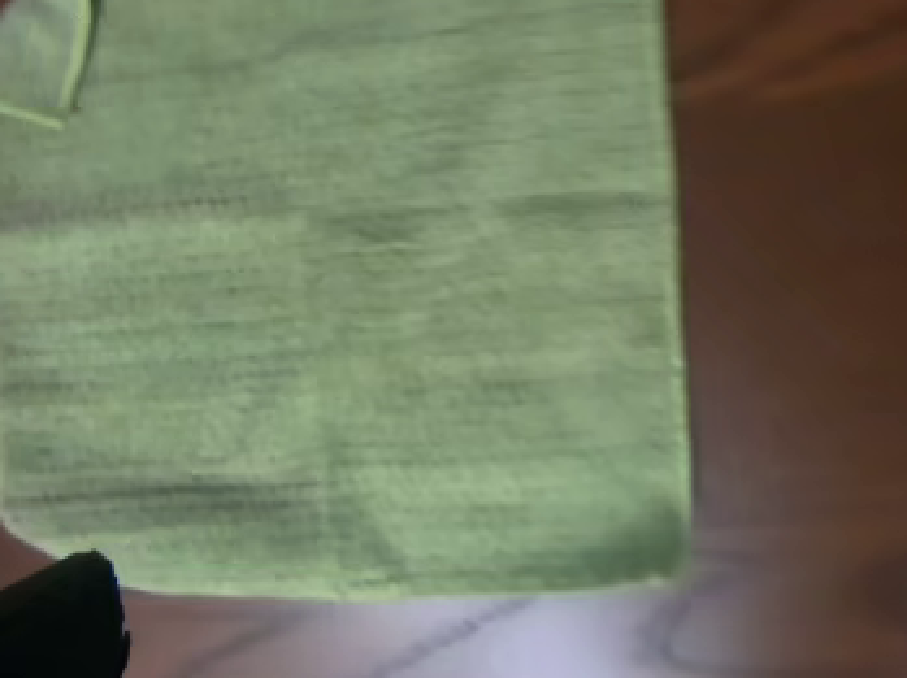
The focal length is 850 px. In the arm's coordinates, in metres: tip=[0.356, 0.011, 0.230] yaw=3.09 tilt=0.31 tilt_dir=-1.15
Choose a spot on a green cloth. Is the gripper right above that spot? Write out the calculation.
Green cloth: at (307, 115)
Going straight down, the gripper lands at: (609, 318)
Error right in the picture ~ -0.121 m
Error up in the picture ~ 0.079 m
Picture right, in the arm's axes = (cos(yaw), sin(yaw)) = (cos(3.09), sin(3.09)) = (-0.999, 0.052)
Picture up, in the arm's axes = (-sin(yaw), cos(yaw)) = (-0.052, -0.999)
Move = error right * picture right + error up * picture up = -0.121 * (-0.999, 0.052) + 0.079 * (-0.052, -0.999) = (0.117, -0.085) m
New position = tip + move = (0.356, 0.011) + (0.117, -0.085) = (0.473, -0.074) m
Length of the move = sqrt(0.117**2 + (-0.085)**2) = 0.145 m
Lined up (within 0.02 m)? 0.145 >= 0.02, so no
